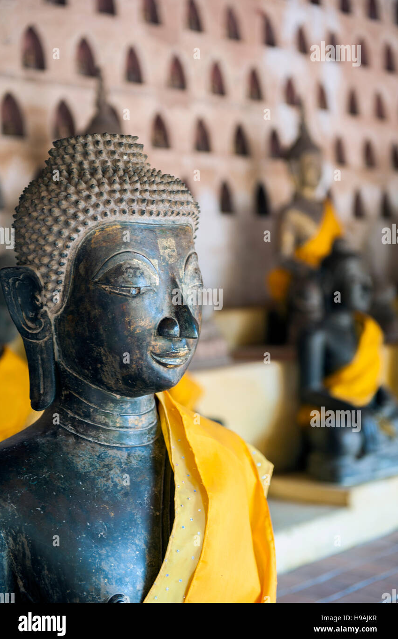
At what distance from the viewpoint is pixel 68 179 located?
58.0 inches

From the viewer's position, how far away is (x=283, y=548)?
3.42 metres

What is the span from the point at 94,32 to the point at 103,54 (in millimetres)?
162

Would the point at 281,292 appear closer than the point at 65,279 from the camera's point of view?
No

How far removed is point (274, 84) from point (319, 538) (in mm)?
4569

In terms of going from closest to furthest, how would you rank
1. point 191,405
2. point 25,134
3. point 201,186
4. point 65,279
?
point 65,279
point 191,405
point 25,134
point 201,186

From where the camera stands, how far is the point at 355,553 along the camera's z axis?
3.65m

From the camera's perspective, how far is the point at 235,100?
669 cm

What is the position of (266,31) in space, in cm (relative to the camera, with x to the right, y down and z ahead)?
(60, -256, 699)

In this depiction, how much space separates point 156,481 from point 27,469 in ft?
0.81

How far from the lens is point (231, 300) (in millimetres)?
6622

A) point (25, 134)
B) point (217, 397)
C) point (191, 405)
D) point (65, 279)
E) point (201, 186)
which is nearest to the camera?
point (65, 279)

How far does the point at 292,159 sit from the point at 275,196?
652 millimetres

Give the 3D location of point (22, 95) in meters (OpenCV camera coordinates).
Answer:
(-1.19, -1.52, 5.33)

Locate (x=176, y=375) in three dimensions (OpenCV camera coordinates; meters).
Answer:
(-0.04, 0.10, 1.46)

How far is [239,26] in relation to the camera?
670 centimetres

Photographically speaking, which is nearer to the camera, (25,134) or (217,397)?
(217,397)

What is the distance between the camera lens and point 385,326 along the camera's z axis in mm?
5874

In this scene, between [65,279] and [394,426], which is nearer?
[65,279]

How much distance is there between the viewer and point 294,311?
480cm

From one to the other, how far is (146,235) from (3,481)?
1.68 ft

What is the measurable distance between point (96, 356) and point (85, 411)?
123 millimetres

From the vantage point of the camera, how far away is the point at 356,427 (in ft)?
13.6
